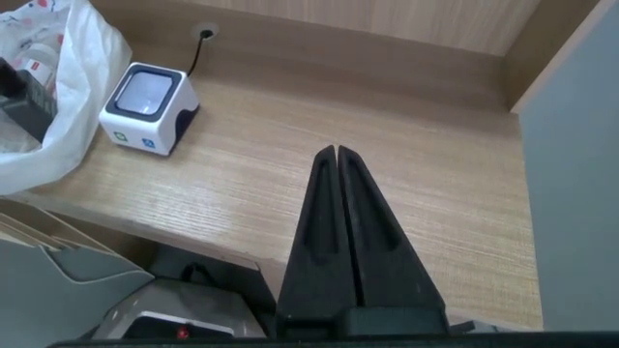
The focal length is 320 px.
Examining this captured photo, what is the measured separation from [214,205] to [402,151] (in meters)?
0.29

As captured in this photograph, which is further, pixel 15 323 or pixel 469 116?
pixel 15 323

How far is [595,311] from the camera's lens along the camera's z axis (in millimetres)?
1016

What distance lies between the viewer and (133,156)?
1.533 feet

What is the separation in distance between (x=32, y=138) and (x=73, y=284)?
813 millimetres

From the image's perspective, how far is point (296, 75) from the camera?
0.57 m

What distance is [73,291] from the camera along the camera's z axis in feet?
3.38

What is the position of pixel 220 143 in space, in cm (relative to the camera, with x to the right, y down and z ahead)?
(-13.6, -4.2, 48.4)

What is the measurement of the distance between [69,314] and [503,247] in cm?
122.5

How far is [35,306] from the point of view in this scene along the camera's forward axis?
1003mm

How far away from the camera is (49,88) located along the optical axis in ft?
1.65

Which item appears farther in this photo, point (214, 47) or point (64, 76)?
point (214, 47)

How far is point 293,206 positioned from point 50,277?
43.06 inches

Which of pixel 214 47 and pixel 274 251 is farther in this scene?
pixel 214 47

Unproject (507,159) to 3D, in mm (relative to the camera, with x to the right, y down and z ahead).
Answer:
(311, -19, 494)

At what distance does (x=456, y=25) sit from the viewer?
585 millimetres

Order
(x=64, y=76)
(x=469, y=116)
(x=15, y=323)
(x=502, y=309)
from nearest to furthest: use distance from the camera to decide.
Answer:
(x=502, y=309) < (x=64, y=76) < (x=469, y=116) < (x=15, y=323)

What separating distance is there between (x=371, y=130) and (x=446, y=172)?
0.13m

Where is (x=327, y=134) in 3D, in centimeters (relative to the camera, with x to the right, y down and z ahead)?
(2.9, -5.8, 50.1)

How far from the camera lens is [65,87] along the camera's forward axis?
458 millimetres

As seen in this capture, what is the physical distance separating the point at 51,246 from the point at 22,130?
82.7 centimetres

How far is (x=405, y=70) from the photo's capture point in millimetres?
587

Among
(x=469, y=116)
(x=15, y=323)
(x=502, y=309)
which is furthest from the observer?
(x=15, y=323)
